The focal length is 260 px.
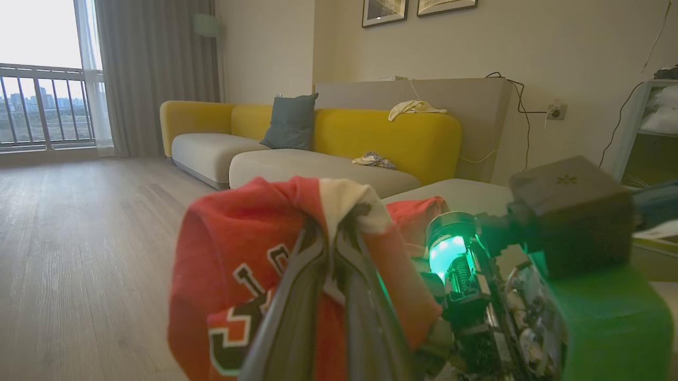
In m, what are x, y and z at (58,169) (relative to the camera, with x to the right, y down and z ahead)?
(-2.607, -0.133, 2.330)

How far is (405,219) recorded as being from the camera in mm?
526

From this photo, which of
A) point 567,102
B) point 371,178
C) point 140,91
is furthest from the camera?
point 140,91

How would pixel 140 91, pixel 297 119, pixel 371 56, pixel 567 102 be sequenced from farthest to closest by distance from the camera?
pixel 140 91, pixel 371 56, pixel 297 119, pixel 567 102

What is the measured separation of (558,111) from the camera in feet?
4.682

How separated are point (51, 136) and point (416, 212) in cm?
369.4

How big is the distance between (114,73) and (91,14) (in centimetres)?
59.1

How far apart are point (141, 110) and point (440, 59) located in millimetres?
3181

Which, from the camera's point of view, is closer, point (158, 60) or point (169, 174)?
point (169, 174)

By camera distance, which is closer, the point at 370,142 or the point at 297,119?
the point at 370,142

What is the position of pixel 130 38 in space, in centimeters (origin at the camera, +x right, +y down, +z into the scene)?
(-223.2, -157.1, 271.8)

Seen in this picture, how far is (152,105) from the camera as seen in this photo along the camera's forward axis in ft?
9.887

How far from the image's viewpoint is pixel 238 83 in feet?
10.668

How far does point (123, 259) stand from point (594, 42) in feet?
8.155

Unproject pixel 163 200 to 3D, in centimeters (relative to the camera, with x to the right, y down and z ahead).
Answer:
(-115.4, 11.8, 172.5)

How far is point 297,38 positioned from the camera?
95.19 inches

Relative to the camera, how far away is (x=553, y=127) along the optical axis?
1.451 metres

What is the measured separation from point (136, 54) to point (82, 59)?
499mm

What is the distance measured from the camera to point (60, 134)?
2.558m

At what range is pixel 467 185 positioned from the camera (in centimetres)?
113.8

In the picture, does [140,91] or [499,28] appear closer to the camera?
[499,28]

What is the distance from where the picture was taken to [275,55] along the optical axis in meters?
2.672

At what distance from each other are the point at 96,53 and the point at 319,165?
2.975 metres
